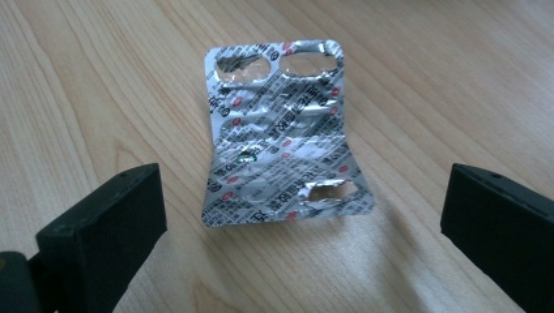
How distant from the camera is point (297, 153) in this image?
0.12m

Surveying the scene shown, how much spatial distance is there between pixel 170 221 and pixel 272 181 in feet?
0.15

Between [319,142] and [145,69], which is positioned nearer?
[319,142]

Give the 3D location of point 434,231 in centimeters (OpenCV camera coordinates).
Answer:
(6.3, 3.0, 11.2)

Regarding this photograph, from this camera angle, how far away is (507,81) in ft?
0.46

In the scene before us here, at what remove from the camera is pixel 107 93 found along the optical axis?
0.14m

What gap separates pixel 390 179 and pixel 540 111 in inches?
3.31

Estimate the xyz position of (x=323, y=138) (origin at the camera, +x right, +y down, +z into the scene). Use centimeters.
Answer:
(2.0, -0.7, 12.4)

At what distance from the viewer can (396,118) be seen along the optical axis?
0.13 meters

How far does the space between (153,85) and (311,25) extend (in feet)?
0.30

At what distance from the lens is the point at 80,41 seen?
157 millimetres

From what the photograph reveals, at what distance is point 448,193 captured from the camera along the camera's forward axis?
8.7cm

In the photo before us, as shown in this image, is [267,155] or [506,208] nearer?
[506,208]

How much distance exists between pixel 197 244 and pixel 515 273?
9.9cm

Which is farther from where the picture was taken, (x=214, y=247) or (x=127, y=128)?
(x=127, y=128)

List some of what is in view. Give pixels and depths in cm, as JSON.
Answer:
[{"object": "pack", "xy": [284, 134], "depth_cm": 12.3}]

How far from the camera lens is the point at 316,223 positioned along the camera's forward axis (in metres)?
0.11

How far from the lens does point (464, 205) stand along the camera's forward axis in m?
0.08
